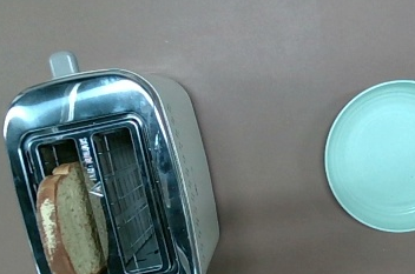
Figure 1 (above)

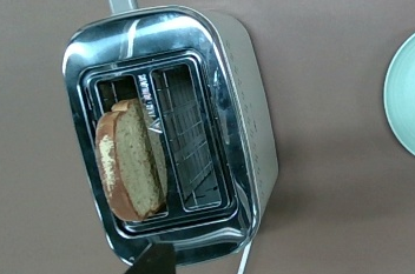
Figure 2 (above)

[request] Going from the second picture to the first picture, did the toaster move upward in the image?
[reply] No.
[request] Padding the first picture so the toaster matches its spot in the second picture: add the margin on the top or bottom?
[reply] Bottom.
